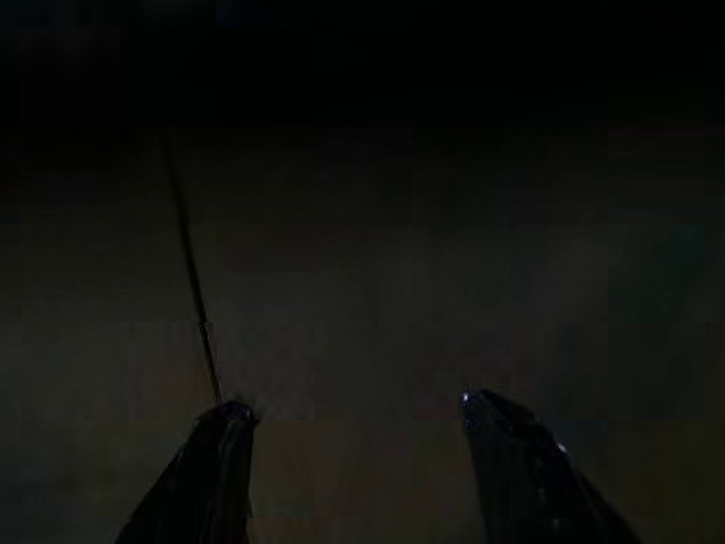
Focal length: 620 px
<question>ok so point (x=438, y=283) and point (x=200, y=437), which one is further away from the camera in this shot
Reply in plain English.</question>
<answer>It would be point (x=438, y=283).</answer>
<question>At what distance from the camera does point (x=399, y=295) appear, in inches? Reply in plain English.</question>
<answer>Roughly 11.9 in.</answer>
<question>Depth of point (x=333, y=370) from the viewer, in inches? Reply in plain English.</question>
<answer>It's about 12.8 in away.</answer>
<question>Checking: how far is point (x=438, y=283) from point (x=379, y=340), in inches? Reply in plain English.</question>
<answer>They're about 1.7 in apart.</answer>
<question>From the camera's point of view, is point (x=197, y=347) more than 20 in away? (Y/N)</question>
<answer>N</answer>
